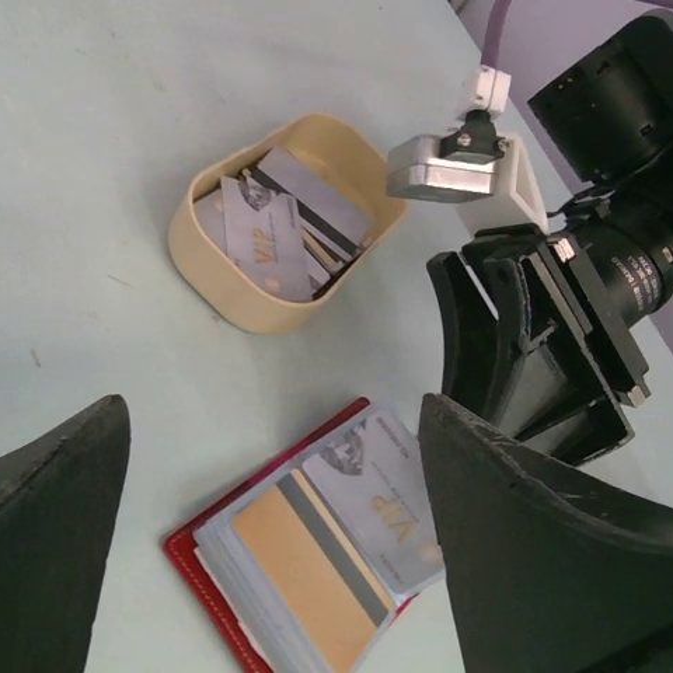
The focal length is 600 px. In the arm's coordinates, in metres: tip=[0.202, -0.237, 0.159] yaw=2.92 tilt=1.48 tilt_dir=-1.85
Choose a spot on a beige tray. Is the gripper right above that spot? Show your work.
Beige tray: at (318, 136)
Spot straight below the gripper: (95, 549)
Error right in the image ≈ 0.106 m
Error up in the image ≈ 0.303 m
Image right, in the arm's axes = (cos(yaw), sin(yaw)) = (cos(2.92), sin(2.92)) = (-0.976, 0.220)
Image up, in the arm's axes = (-sin(yaw), cos(yaw)) = (-0.220, -0.976)
Move = error right × image right + error up × image up = 0.106 × (-0.976, 0.220) + 0.303 × (-0.220, -0.976) = (-0.170, -0.272) m
Target = tip + move = (0.202, -0.237) + (-0.170, -0.272) = (0.032, -0.509) m
Distance to move = √((-0.170)² + (-0.272)²) = 0.321 m
Lined up (within 0.02 m)? 0.321 ≥ 0.02, so no
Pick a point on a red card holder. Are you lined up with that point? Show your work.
Red card holder: at (178, 543)
Spot straight below the gripper: (95, 549)
Error right in the image ≈ 0.036 m
Error up in the image ≈ 0.006 m
Image right, in the arm's axes = (cos(yaw), sin(yaw)) = (cos(2.92), sin(2.92)) = (-0.976, 0.220)
Image up, in the arm's axes = (-sin(yaw), cos(yaw)) = (-0.220, -0.976)
Move = error right × image right + error up × image up = 0.036 × (-0.976, 0.220) + 0.006 × (-0.220, -0.976) = (-0.036, 0.002) m
Target = tip + move = (0.202, -0.237) + (-0.036, 0.002) = (0.166, -0.235) m
Distance to move = √((-0.036)² + 0.002²) = 0.036 m
Lined up (within 0.02 m)? 0.036 ≥ 0.02, so no
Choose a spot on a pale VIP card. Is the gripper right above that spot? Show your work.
Pale VIP card: at (365, 473)
Spot straight below the gripper: (95, 549)
Error right in the image ≈ 0.136 m
Error up in the image ≈ 0.054 m
Image right, in the arm's axes = (cos(yaw), sin(yaw)) = (cos(2.92), sin(2.92)) = (-0.976, 0.220)
Image up, in the arm's axes = (-sin(yaw), cos(yaw)) = (-0.220, -0.976)
Move = error right × image right + error up × image up = 0.136 × (-0.976, 0.220) + 0.054 × (-0.220, -0.976) = (-0.145, -0.023) m
Target = tip + move = (0.202, -0.237) + (-0.145, -0.023) = (0.057, -0.260) m
Distance to move = √((-0.145)² + (-0.023)²) = 0.147 m
Lined up (within 0.02 m)? 0.147 ≥ 0.02, so no
